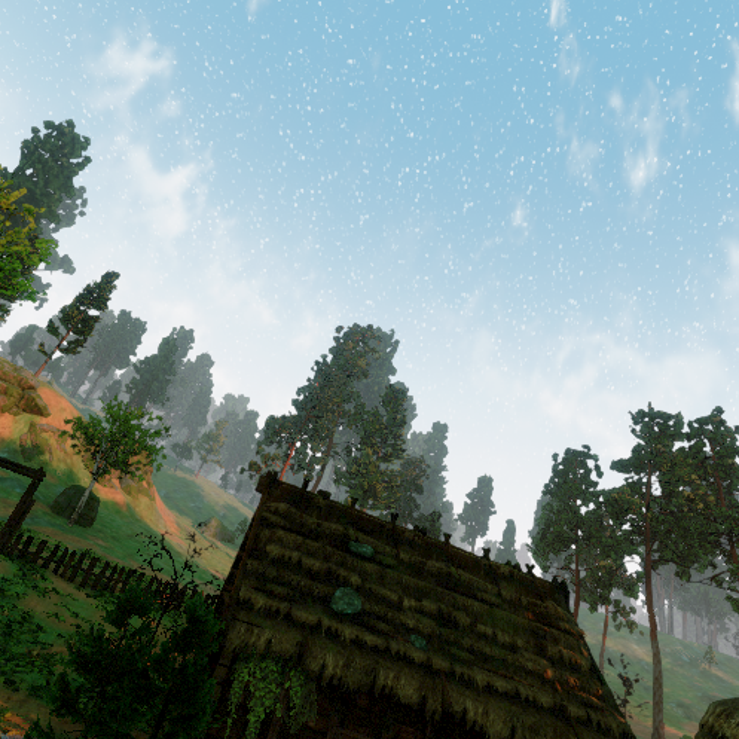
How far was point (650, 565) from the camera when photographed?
57916 millimetres

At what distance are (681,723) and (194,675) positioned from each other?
264ft

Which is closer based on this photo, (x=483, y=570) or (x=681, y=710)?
(x=483, y=570)

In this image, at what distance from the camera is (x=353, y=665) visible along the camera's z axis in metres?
12.8

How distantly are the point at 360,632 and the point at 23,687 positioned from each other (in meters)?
9.64

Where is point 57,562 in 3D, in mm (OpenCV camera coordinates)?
(-14847, 9111, 22374)

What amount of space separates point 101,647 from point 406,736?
8.57 meters

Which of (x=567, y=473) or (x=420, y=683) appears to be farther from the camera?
(x=567, y=473)

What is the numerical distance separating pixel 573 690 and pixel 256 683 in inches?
381

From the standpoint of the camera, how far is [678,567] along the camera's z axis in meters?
60.4

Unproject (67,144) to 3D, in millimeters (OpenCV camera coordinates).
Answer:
(-49992, -37066, 73475)

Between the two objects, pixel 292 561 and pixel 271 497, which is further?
pixel 271 497

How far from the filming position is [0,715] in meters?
11.9

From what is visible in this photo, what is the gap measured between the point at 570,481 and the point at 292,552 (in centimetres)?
5791

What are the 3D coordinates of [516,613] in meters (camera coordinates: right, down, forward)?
(5.07, 8.48, 17.62)

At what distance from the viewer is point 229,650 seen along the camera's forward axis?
12176mm

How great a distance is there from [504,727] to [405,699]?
2842mm

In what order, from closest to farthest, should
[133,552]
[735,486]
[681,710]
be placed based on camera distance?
[133,552]
[735,486]
[681,710]

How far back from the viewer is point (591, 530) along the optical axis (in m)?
60.7

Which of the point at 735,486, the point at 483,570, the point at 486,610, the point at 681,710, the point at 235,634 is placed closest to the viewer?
the point at 235,634

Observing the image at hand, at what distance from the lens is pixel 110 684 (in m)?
8.59

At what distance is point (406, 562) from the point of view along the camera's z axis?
56.9ft

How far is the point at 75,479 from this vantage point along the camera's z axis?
4799cm
